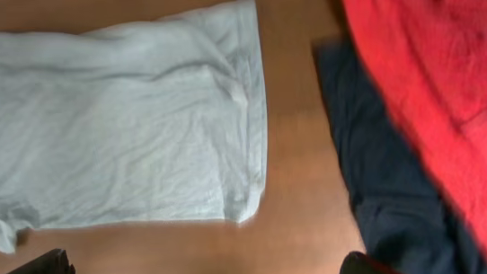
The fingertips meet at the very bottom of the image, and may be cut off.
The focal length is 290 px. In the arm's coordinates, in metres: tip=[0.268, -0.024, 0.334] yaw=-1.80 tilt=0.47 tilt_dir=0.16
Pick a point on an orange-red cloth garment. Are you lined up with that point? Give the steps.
Orange-red cloth garment: pixel (424, 38)
Going straight down, the gripper lands at: (250, 184)
Offset right in the picture: about 0.211 m
Offset up in the picture: about 0.185 m
Picture right, in the arm's axes = (cos(yaw), sin(yaw)) = (cos(-1.80), sin(-1.80)) = (-0.227, -0.974)
Picture up, in the arm's axes = (-sin(yaw), cos(yaw)) = (0.974, -0.227)
Move = offset right * picture right + offset up * picture up = 0.211 * (-0.227, -0.974) + 0.185 * (0.974, -0.227) = (0.132, -0.248) m
Target = tip + move = (0.268, -0.024) + (0.132, -0.248) = (0.400, -0.272) m
Distance to move = sqrt(0.132^2 + (-0.248)^2) = 0.281 m
Lined up (within 0.02 m)? 0.281 >= 0.02, so no
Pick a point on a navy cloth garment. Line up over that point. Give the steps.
Navy cloth garment: pixel (416, 236)
Going straight down, the gripper lands at: (250, 184)
Offset right in the picture: about 0.210 m
Offset up in the picture: about -0.060 m
Picture right, in the arm's axes = (cos(yaw), sin(yaw)) = (cos(-1.80), sin(-1.80)) = (-0.227, -0.974)
Picture up, in the arm's axes = (-sin(yaw), cos(yaw)) = (0.974, -0.227)
Move = offset right * picture right + offset up * picture up = 0.210 * (-0.227, -0.974) + (-0.060) * (0.974, -0.227) = (-0.106, -0.191) m
Target = tip + move = (0.268, -0.024) + (-0.106, -0.191) = (0.162, -0.215) m
Distance to move = sqrt((-0.106)^2 + (-0.191)^2) = 0.218 m
Lined up to begin with (within 0.02 m)? 0.218 >= 0.02, so no
